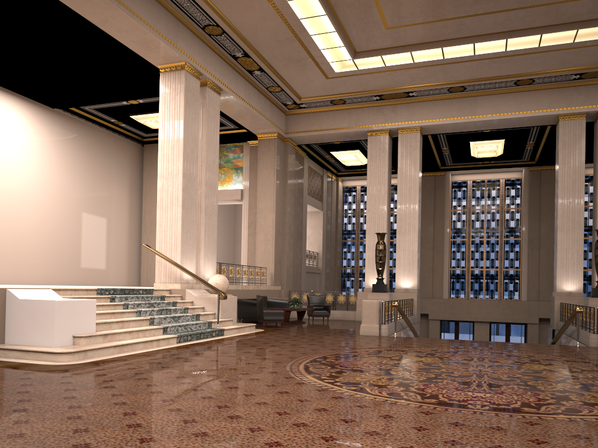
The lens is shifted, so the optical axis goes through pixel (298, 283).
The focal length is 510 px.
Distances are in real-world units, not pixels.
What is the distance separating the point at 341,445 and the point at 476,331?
66.1ft

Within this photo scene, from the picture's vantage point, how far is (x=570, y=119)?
15.2 m

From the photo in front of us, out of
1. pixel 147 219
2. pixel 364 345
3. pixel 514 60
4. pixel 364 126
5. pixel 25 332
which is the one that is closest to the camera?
pixel 25 332

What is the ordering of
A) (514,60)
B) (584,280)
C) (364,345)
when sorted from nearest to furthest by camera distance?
(364,345) → (514,60) → (584,280)

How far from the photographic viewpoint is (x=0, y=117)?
45.8 feet

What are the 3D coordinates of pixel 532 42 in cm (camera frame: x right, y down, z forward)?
(583, -601, 1287)

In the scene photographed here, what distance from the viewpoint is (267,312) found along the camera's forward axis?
1322cm

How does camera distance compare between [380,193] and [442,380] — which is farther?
[380,193]

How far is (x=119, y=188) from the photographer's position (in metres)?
18.5

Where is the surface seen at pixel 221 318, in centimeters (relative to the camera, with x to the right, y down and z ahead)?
(-178, 82, 1182)

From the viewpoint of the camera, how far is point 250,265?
61.2 ft

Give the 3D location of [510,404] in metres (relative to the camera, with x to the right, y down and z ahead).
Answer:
(2.02, 1.16, 4.91)

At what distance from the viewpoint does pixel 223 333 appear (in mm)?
10963

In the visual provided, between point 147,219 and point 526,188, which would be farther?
point 526,188

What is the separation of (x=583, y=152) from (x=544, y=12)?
4.94m

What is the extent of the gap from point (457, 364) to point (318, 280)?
15274 mm

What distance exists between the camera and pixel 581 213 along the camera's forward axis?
15072mm

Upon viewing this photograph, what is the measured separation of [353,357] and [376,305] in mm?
3938

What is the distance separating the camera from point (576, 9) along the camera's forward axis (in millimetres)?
11548

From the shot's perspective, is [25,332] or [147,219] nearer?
[25,332]

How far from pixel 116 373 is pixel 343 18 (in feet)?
32.8

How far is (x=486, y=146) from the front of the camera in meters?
18.6

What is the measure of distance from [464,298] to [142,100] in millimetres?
15700
